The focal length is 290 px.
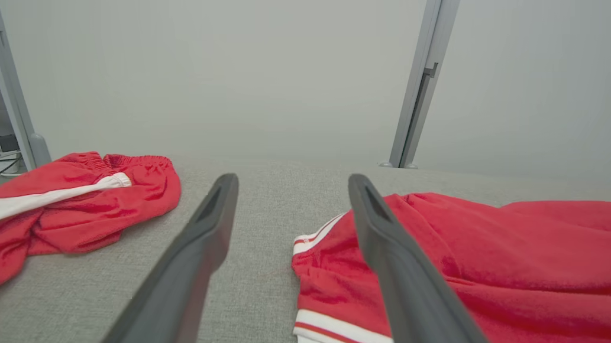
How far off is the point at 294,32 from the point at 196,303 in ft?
2.165

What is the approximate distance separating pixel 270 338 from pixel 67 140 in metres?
0.862

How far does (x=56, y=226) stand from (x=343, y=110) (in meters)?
0.595

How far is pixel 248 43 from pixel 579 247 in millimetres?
650

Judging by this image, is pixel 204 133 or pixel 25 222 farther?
pixel 204 133

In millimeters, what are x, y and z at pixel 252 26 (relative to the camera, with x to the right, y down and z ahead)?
(-118, -321, 627)

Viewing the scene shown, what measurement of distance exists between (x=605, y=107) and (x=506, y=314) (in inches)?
32.04

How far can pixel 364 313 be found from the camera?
8.49 inches

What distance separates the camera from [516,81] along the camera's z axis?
672 mm

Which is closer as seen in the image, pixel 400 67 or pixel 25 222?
pixel 25 222

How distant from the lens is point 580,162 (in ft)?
2.507

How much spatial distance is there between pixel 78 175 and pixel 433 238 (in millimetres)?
369

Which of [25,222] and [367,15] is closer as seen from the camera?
[25,222]

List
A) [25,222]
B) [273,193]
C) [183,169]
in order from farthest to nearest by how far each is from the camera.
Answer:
[183,169] > [273,193] > [25,222]

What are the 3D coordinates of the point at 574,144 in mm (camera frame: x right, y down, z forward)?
(708, -71, 741)

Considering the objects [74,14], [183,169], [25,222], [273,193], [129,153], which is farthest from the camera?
[129,153]

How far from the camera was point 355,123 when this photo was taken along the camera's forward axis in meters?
0.729

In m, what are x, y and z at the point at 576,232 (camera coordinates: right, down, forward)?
(0.272, 0.061, 0.284)

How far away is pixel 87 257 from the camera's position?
0.832ft

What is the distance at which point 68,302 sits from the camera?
0.214m

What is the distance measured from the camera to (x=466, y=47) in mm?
641

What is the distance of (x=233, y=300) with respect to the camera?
8.91 inches

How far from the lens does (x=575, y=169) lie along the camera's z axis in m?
0.774
